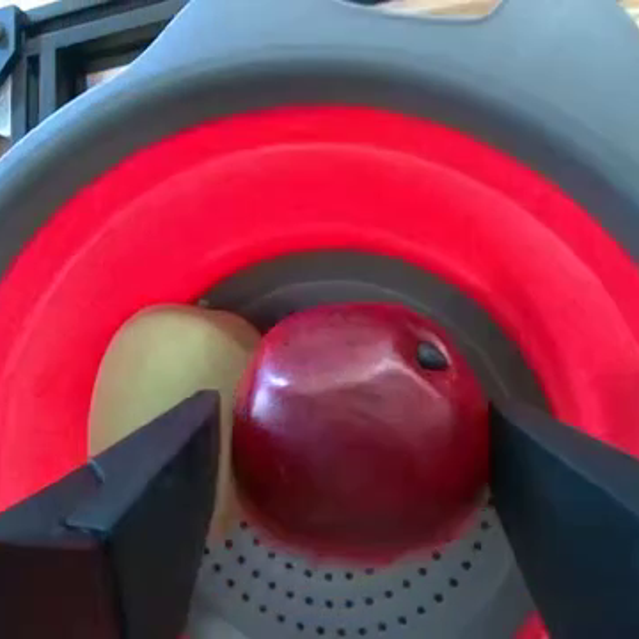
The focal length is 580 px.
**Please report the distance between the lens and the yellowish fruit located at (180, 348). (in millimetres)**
about 161 mm

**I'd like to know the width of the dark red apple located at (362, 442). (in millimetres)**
about 43 mm

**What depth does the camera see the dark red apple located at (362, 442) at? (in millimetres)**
about 96 mm

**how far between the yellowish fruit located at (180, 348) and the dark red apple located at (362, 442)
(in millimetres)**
about 79 mm

